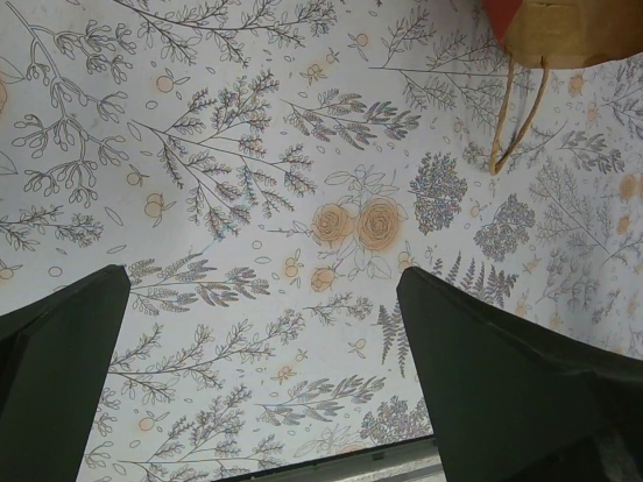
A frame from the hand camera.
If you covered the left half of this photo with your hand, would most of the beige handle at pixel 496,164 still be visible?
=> Yes.
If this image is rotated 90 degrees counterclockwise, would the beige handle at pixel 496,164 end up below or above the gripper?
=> Above.
